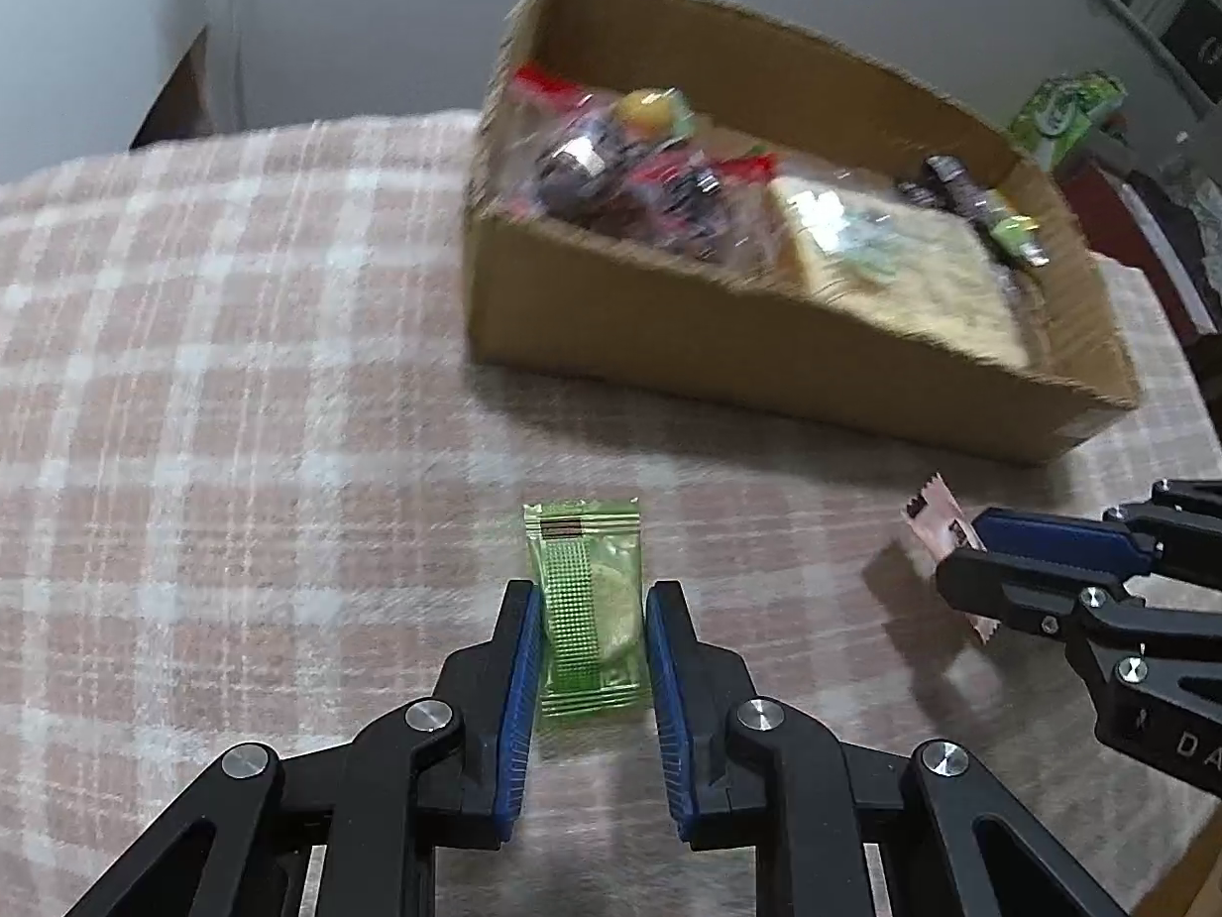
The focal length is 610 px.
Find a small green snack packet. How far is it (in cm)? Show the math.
Pixel: (589, 605)
Edges: (580, 499), (598, 712)
Size in pixels = √((598 − 580)² + (712 − 499)²) = 214 px
Real size ≈ 4.4 cm
Depth = focal length × real size ÷ size in pixels = 610 × 4.4 ÷ 214 = 12.5 cm
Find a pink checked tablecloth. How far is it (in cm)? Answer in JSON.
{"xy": [162, 377], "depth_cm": 15.4}
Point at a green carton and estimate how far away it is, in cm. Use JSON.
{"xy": [1067, 111], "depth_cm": 58.3}
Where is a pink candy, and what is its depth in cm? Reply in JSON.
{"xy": [940, 523], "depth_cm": 15.3}
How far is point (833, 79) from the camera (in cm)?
23.1
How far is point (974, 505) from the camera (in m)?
0.20
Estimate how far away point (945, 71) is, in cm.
61.3
